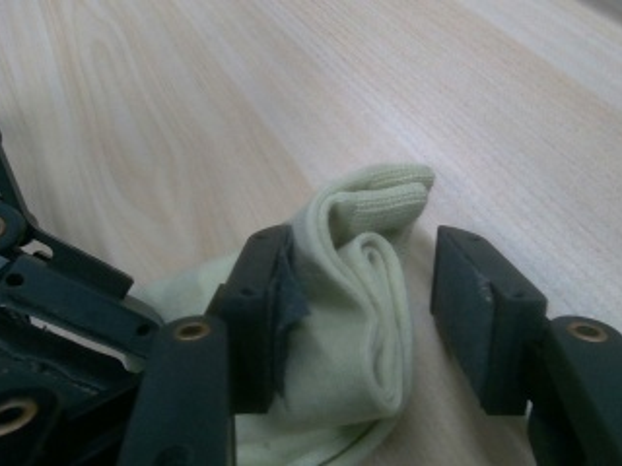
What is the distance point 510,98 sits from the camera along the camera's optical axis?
4.98 inches

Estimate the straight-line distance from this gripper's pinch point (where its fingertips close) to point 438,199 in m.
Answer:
0.031

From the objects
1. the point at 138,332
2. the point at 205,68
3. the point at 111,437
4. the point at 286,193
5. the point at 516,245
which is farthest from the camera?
the point at 205,68

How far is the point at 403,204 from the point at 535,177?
0.047 meters

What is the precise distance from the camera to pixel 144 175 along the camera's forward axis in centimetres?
16.5

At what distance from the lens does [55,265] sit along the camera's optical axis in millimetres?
97

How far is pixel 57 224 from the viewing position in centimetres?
17.0

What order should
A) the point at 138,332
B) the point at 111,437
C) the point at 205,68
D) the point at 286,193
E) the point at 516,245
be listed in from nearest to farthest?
1. the point at 111,437
2. the point at 138,332
3. the point at 516,245
4. the point at 286,193
5. the point at 205,68

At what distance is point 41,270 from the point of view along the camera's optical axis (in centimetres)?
8.7

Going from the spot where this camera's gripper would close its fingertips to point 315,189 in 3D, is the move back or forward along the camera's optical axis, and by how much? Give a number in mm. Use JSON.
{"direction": "forward", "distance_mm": 25}

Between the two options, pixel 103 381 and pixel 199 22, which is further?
pixel 199 22

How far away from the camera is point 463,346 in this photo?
0.254ft

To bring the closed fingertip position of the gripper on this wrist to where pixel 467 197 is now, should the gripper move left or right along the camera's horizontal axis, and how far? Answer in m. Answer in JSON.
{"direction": "right", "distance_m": 0.032}

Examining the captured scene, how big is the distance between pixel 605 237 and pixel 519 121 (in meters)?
0.041

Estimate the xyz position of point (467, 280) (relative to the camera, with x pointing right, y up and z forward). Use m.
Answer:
(0.029, -0.009, 0.077)

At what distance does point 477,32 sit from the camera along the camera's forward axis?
0.140 metres

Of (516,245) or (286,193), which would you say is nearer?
(516,245)

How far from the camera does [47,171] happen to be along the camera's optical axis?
0.185 meters

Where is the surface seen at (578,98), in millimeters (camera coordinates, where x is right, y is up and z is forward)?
(78, 39, 119)

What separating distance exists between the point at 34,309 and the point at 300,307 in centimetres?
5.5

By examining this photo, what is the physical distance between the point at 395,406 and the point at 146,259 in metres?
0.103

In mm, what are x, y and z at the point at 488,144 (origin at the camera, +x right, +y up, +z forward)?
(53, 26, 123)

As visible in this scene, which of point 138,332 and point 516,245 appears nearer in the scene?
point 138,332

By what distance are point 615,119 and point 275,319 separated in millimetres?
109

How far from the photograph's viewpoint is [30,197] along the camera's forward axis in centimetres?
18.2

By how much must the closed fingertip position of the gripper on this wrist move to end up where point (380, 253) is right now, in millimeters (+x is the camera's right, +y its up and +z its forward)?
(3, 2, -19)

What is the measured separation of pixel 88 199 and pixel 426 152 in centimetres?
13.1
